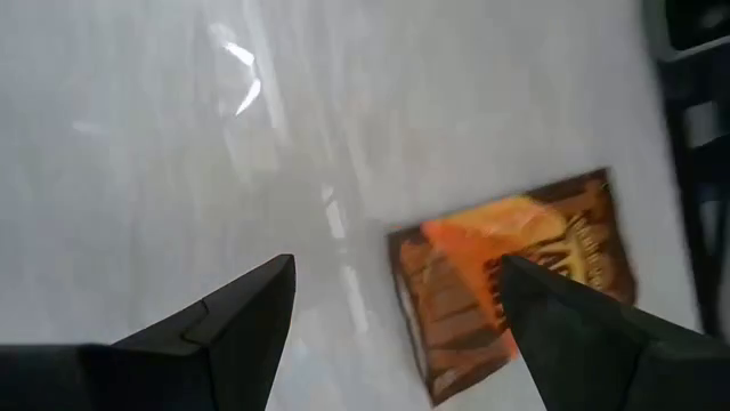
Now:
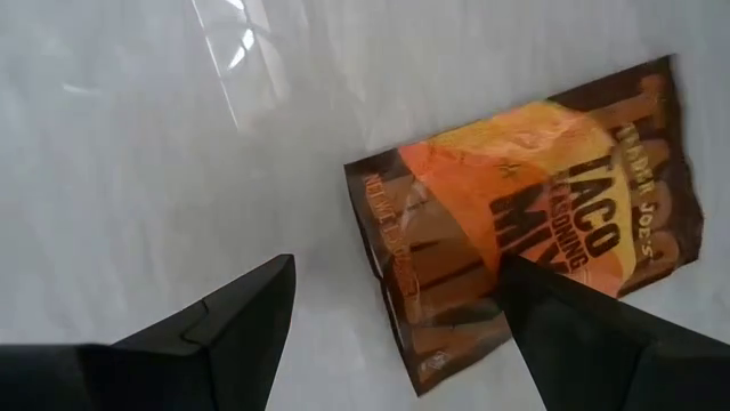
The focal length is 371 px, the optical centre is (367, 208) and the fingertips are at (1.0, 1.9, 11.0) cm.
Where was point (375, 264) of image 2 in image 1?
[404, 306]
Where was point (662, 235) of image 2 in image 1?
[608, 293]
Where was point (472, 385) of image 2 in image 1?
[477, 399]
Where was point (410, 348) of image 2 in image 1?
[427, 366]
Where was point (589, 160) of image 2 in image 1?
[550, 237]
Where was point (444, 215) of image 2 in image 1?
[453, 270]
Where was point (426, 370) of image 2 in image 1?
[438, 385]
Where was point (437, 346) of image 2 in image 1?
[448, 365]
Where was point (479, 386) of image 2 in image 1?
[483, 400]
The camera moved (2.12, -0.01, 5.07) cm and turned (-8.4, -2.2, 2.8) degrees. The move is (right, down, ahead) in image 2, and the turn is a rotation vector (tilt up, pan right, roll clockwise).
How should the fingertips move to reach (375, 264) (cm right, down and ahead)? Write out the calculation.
Match in image 1: (404, 306)
Lens distortion: small
With the camera's turn undone = (404, 306) rotated by (8.4, 2.2, -2.8) degrees = (421, 248)
Parallax in x = 421 - 375 = 46 px
Pixels from centre = 421 - 367 = 54 px
Depth = (focal length × move right - pixels from centre × move ahead) / parallax = (371 × 2.12 - 54 × 5.07) / 46 = (786.52 - 273.78) / 46 = 512.74 / 46 = 11.1 cm
Right of the camera = (x - centre x) × depth / focal length = (375 - 367) × 11.1 / 371 = 0.2 cm
Down from the camera = (y - centre y) × depth / focal length = (264 - 208) × 11.1 / 371 = 1.7 cm
From the fingertips = (right, down, depth) - fingertips = (0.2, 1.7, 11.1) - (1.0, 1.9, 11.0) = (-0.8, -0.2, 0.1) cm
Between the fingers? yes
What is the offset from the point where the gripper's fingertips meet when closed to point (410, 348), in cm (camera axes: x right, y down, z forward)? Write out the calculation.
Match in image 1: (427, 366)
Lens distortion: small
With the camera's turn undone = (427, 366) rotated by (8.4, 2.2, -2.8) degrees = (445, 303)
Parallax in y = 303 - 348 = -45 px
Pixels from centre = 303 - 208 = 95 px
Depth = (focal length × move down - pixels from centre × move ahead) / parallax = (371 × (-0.01) - 95 × 5.07) / (-45) = (-3.71 - 481.65) / (-45) = -485.36 / (-45) = 10.8 cm
Right of the camera = (x - centre x) × depth / focal length = (410 - 367) × 10.8 / 371 = 1.3 cm
Down from the camera = (y - centre y) × depth / focal length = (348 - 208) × 10.8 / 371 = 4.1 cm
From the fingertips = (right, down, depth) - fingertips = (1.3, 4.1, 10.8) - (1.0, 1.9, 11.0) = (0.3, 2.2, -0.2) cm
Between the fingers? no
